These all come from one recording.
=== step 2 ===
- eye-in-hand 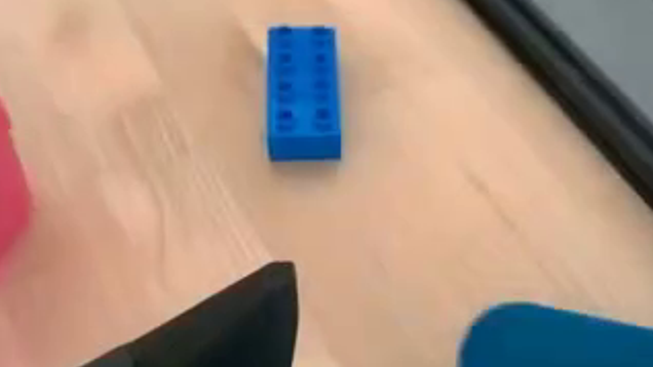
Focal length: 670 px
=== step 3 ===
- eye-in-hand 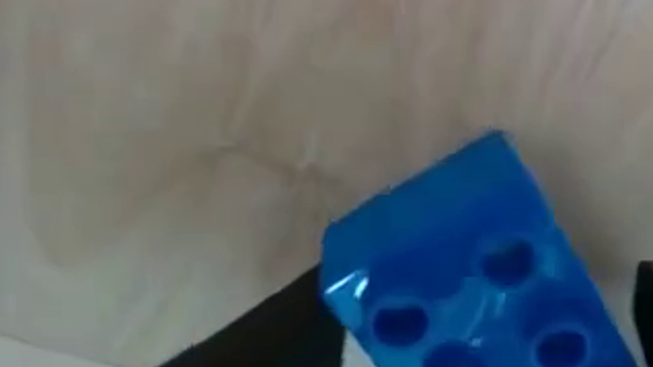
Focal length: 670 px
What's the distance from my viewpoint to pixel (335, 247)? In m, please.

0.095 metres

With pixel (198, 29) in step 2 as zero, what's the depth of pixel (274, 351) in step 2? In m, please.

-0.243 metres

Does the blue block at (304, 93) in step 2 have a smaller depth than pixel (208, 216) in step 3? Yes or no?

No

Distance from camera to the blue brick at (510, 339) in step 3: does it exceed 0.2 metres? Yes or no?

No

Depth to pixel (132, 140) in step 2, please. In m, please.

0.304 metres

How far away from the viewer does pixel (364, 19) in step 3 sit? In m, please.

0.091 metres

